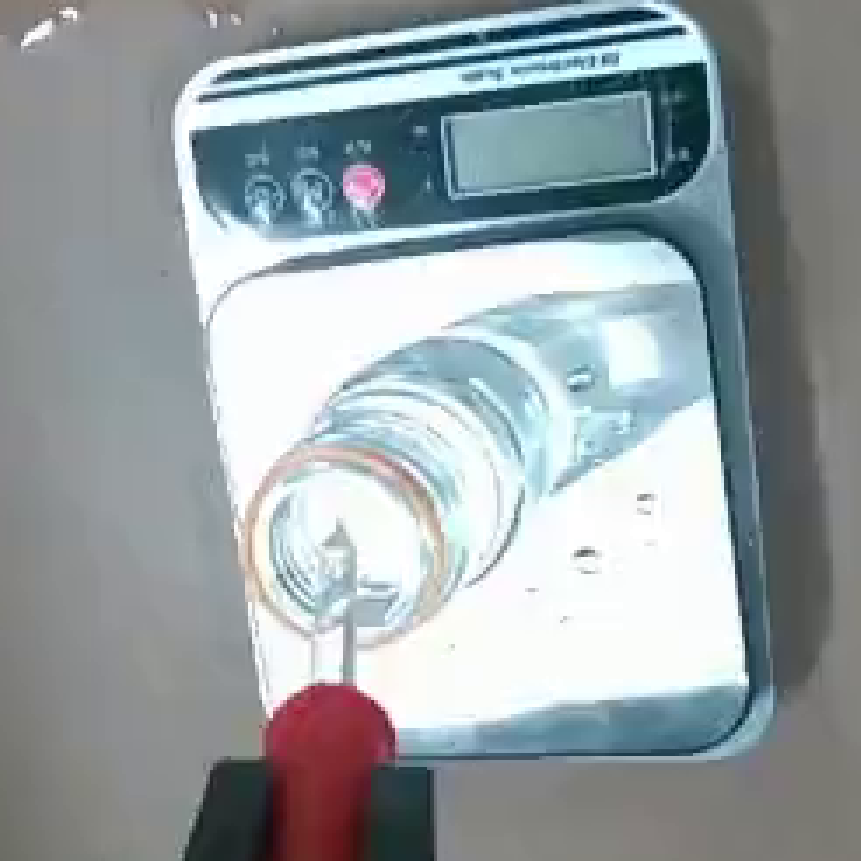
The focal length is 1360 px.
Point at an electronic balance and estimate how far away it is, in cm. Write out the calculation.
Pixel: (463, 264)
Edge pixels: (438, 24), (511, 752)
Apparent size = √((511 - 438)² + (752 - 24)²) = 732 px
Actual size ≈ 19.8 cm
Distance = focal length · actual size / apparent size = 1360 · 19.8 / 732 = 36.8 cm
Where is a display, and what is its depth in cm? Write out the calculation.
Pixel: (575, 141)
Edge pixels: (446, 156), (651, 133)
Apparent size = √((651 - 446)² + (156 - 133)²) = 206 px
Actual size ≈ 5.3 cm
Distance = focal length · actual size / apparent size = 1360 · 5.3 / 206 = 35.0 cm
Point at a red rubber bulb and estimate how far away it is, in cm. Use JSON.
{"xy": [334, 733], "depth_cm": 15.4}
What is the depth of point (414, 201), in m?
0.36
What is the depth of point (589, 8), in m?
0.34
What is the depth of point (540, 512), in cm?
35.7
